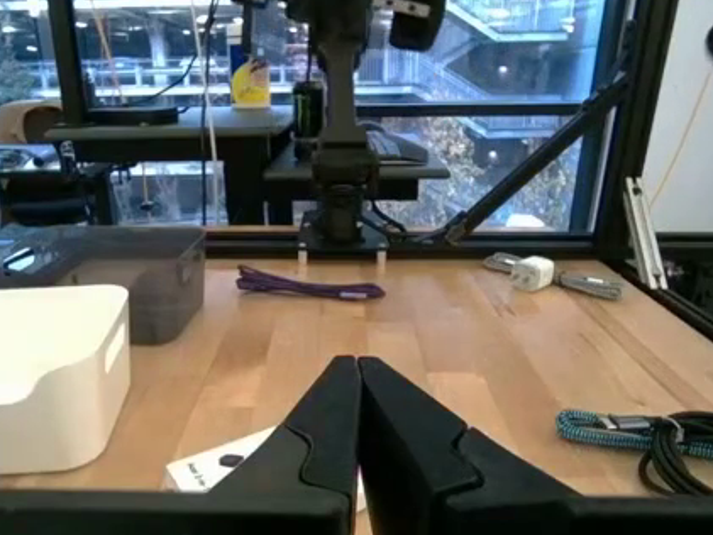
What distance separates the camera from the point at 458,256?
2.498 feet

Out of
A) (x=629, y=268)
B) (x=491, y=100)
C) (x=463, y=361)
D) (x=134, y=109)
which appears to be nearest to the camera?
(x=463, y=361)

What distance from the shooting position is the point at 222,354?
48.6 cm

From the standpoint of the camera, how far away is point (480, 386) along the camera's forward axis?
45.0 centimetres

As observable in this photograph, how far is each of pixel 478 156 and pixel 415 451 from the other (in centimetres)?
362.3

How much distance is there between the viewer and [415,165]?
1063mm

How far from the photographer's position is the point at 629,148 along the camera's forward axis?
0.72 meters

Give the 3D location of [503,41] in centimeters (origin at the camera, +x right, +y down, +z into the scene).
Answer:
(84.2, -130.6, 330.8)

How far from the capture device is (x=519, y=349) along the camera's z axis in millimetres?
515

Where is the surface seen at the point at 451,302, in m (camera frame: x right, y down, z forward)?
(0.103, 0.039, 0.618)

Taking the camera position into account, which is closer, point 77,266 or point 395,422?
point 395,422

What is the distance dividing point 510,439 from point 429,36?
1.125 feet

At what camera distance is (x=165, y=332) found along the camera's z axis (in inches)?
19.71

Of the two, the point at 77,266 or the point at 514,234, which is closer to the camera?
the point at 77,266

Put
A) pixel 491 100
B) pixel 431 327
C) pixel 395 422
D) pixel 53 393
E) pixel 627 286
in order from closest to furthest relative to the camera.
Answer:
pixel 395 422, pixel 53 393, pixel 431 327, pixel 627 286, pixel 491 100

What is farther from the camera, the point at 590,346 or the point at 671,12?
the point at 671,12

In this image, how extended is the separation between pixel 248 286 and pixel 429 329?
0.728 feet

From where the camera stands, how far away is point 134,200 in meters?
2.90

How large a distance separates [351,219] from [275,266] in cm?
12.2

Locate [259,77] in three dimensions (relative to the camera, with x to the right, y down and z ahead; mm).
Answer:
(-230, -451, 1298)

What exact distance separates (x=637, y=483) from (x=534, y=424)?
74 mm

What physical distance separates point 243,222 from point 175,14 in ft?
7.61

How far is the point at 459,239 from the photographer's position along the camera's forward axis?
76.7 cm
